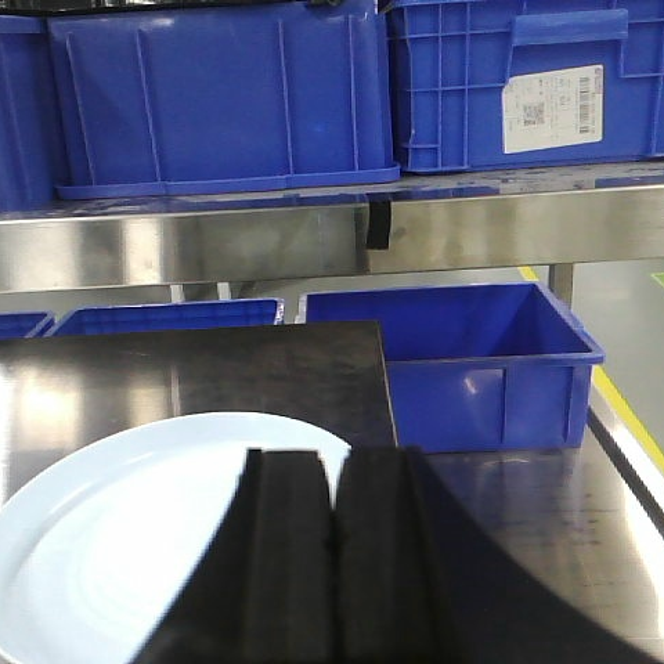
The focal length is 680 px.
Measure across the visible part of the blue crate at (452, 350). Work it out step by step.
Physical size ~ 29.9 cm
Edge pixels: (449, 287), (457, 450)
Size in pixels = sqrt((457 - 449)**2 + (450 - 287)**2) = 163 px
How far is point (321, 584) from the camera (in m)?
0.082
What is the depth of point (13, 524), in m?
0.319
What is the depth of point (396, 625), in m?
0.076
